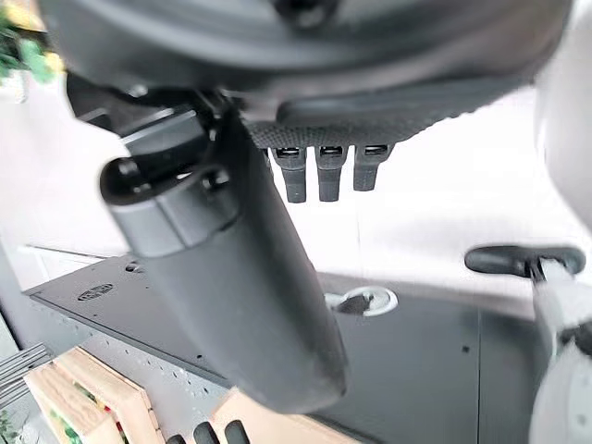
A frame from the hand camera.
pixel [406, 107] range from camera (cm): 6.0
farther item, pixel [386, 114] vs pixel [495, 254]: pixel [495, 254]
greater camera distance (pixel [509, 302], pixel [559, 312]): pixel [509, 302]
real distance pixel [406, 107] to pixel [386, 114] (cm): 0.5
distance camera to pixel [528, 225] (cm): 52.3
